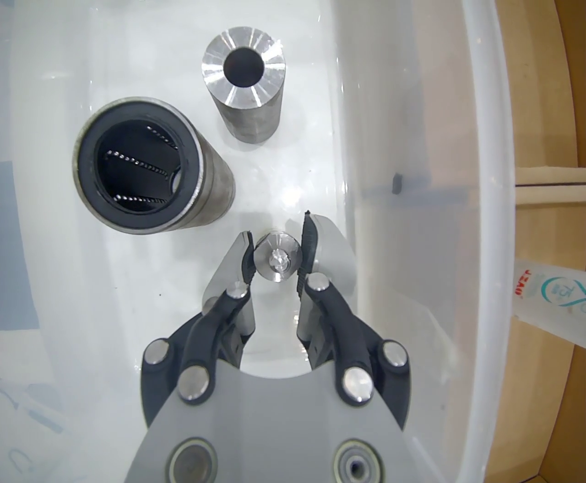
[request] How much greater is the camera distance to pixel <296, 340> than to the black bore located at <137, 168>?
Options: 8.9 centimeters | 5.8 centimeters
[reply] 5.8 centimeters
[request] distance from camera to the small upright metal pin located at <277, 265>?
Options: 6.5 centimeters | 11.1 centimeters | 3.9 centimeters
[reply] 11.1 centimeters
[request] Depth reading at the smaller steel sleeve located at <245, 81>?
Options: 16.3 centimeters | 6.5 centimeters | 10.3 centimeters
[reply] 10.3 centimeters
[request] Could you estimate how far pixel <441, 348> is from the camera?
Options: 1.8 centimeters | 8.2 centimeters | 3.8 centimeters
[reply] 8.2 centimeters
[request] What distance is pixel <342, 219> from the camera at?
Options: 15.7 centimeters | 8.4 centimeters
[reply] 15.7 centimeters
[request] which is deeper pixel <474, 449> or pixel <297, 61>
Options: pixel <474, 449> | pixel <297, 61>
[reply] pixel <297, 61>
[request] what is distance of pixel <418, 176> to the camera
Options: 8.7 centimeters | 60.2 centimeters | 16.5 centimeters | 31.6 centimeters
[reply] 8.7 centimeters
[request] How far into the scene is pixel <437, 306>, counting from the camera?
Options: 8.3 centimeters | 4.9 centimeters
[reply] 8.3 centimeters
